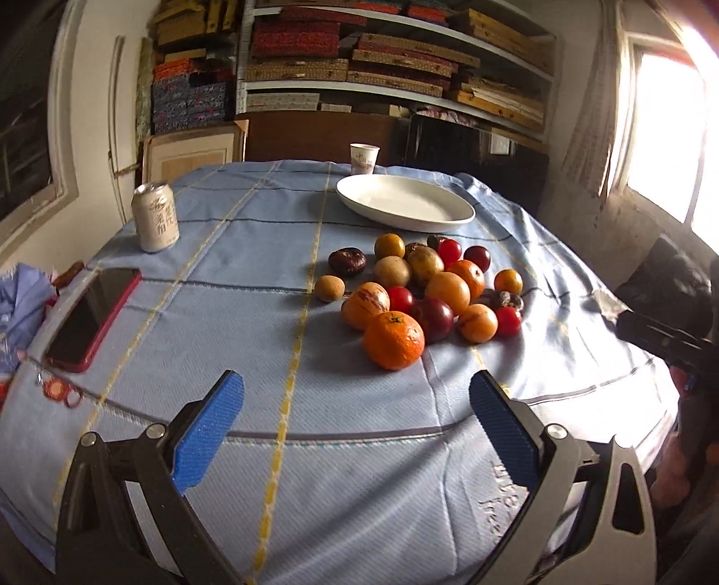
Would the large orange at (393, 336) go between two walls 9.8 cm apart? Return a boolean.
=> True
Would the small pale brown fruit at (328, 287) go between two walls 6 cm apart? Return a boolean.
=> True
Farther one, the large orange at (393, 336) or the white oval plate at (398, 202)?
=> The white oval plate, it's more distant.
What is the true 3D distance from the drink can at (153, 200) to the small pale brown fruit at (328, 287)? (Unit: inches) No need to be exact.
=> Roughly 10 in.
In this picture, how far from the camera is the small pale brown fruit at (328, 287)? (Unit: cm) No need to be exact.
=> Estimated at 26 cm.
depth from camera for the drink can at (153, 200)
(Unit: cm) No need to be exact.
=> Roughly 27 cm from the viewpoint.
